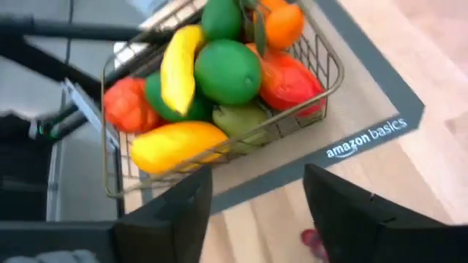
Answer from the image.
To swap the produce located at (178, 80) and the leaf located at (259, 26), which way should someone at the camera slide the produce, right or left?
right
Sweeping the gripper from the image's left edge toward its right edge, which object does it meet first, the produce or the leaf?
the produce
